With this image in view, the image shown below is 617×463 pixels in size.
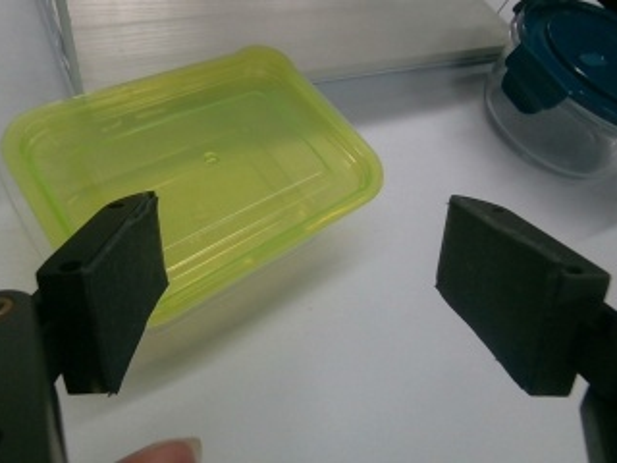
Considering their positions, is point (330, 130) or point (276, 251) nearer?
point (276, 251)

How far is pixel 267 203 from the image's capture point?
184 mm

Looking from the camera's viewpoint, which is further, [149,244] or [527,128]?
[527,128]

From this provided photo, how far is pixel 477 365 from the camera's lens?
9.04 inches

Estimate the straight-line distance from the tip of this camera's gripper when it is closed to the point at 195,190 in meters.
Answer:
0.084

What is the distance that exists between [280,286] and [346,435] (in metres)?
0.075

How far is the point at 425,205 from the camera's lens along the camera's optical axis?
280 mm

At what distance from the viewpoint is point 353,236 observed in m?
0.248

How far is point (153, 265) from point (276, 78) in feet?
0.527

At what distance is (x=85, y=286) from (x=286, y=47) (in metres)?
0.270

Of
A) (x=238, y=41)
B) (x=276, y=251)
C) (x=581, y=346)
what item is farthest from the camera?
(x=238, y=41)

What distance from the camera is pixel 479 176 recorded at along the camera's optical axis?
312 millimetres

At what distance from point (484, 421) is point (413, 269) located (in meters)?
0.085

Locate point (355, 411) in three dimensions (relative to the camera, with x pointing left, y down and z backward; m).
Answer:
(-0.021, 0.083, -0.195)

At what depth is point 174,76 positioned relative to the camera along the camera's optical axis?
0.201 meters

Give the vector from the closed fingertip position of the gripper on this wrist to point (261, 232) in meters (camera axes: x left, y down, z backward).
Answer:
(0.016, 0.005, -0.065)

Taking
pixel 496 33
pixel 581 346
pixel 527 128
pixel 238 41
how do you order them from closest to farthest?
pixel 581 346
pixel 238 41
pixel 527 128
pixel 496 33

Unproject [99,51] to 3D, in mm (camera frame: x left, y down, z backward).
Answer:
(128, -110, -244)

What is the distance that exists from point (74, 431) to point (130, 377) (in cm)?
2.8

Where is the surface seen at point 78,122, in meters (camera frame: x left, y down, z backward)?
(0.101, -0.048, -0.174)

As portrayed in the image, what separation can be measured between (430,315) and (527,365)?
0.512 ft

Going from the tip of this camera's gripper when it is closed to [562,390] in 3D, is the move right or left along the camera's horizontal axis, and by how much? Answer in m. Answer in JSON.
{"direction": "right", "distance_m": 0.053}

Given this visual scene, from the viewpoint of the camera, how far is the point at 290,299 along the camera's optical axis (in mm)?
214

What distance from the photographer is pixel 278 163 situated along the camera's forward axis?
19.8 centimetres

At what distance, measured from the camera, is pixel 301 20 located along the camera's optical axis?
320mm

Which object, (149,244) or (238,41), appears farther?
(238,41)

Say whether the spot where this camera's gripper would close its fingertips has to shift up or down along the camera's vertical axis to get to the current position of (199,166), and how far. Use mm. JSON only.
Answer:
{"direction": "up", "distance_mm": 25}
